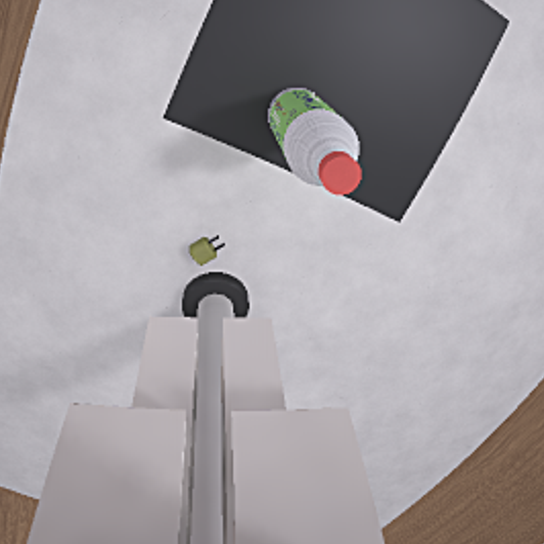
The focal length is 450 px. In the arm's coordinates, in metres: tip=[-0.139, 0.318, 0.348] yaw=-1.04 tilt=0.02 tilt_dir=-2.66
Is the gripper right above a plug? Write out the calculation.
Plug: pixel (203, 250)
Spot straight below the gripper: (214, 84)
Gap right in the image: about -0.010 m
Gap up in the image: about -0.196 m
Image right, in the arm's axes = (cos(yaw), sin(yaw)) = (cos(-1.04), sin(-1.04)) = (0.506, -0.862)
Image up, in the arm's axes = (-sin(yaw), cos(yaw)) = (0.862, 0.506)
Move = gap right * image right + gap up * image up = -0.010 * (0.506, -0.862) + (-0.196) * (0.862, 0.506) = (-0.174, -0.091) m
Goal = tip + move = (-0.139, 0.318) + (-0.174, -0.091) = (-0.313, 0.227) m
Distance to move = sqrt((-0.174)^2 + (-0.091)^2) = 0.196 m
Lined up (within 0.02 m)? 0.196 >= 0.02, so no
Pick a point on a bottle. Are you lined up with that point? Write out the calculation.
Bottle: pixel (315, 140)
Spot straight below the gripper: (214, 84)
Gap right in the image: about 0.080 m
Gap up in the image: about -0.016 m
Image right, in the arm's axes = (cos(yaw), sin(yaw)) = (cos(-1.04), sin(-1.04)) = (0.506, -0.862)
Image up, in the arm's axes = (-sin(yaw), cos(yaw)) = (0.862, 0.506)
Move = gap right * image right + gap up * image up = 0.080 * (0.506, -0.862) + (-0.016) * (0.862, 0.506) = (0.027, -0.077) m
Goal = tip + move = (-0.139, 0.318) + (0.027, -0.077) = (-0.112, 0.241) m
Distance to move = sqrt(0.027^2 + (-0.077)^2) = 0.082 m
Lined up (within 0.02 m)? 0.082 >= 0.02, so no
